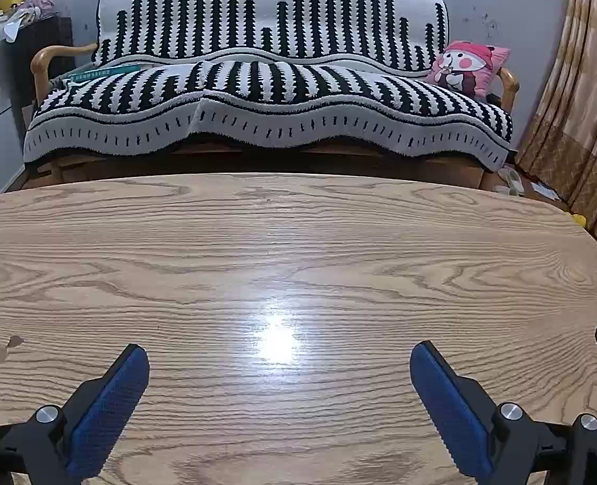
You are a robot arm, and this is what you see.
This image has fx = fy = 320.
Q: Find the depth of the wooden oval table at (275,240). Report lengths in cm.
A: ~33.8 cm
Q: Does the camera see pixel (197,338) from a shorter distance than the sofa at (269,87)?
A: yes
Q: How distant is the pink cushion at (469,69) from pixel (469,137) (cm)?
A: ~31.3 cm
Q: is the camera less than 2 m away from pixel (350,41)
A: yes
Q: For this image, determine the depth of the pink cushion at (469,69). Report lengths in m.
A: ~0.971 m
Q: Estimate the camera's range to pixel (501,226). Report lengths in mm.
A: ~418 mm
